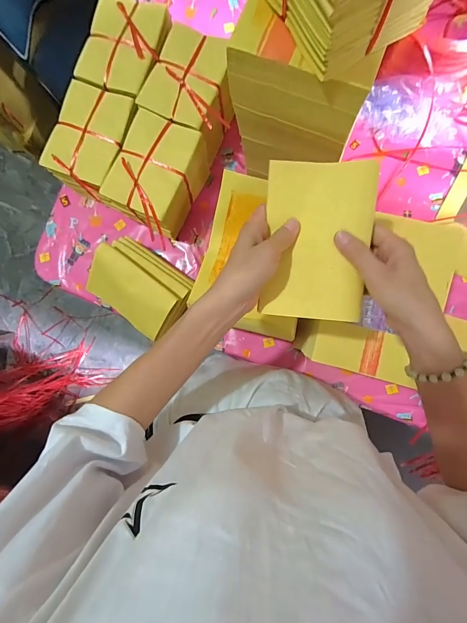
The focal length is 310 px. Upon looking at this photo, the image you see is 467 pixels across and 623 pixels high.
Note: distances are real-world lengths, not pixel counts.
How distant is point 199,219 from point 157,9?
1.135 ft

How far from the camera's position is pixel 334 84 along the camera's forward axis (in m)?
0.332

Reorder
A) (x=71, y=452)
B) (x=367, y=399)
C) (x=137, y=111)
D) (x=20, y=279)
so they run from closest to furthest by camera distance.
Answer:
(x=71, y=452), (x=137, y=111), (x=367, y=399), (x=20, y=279)

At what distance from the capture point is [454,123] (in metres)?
0.608

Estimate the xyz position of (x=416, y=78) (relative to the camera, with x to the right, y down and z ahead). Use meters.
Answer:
(0.327, -0.416, 0.557)

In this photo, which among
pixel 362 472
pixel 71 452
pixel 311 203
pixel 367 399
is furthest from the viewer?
pixel 367 399

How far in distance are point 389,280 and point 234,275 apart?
0.477 feet

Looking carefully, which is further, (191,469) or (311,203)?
(311,203)

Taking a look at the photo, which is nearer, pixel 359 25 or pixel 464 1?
pixel 359 25

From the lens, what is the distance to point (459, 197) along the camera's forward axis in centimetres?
61.0

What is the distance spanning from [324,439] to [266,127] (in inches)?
17.04

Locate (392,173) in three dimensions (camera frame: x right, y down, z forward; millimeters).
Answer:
(317, -274, 620)

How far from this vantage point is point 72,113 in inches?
21.53

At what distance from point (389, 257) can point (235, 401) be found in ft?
0.871

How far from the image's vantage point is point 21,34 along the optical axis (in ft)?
3.081

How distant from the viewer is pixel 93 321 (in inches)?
55.65

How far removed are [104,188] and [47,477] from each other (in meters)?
0.438

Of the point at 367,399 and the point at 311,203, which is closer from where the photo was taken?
the point at 311,203

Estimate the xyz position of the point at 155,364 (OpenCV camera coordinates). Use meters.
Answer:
(-0.079, 0.054, 0.316)

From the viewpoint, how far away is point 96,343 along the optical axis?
141.1 cm

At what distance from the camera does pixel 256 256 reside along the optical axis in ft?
0.968

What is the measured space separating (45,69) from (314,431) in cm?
139.8

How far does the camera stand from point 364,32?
0.296m
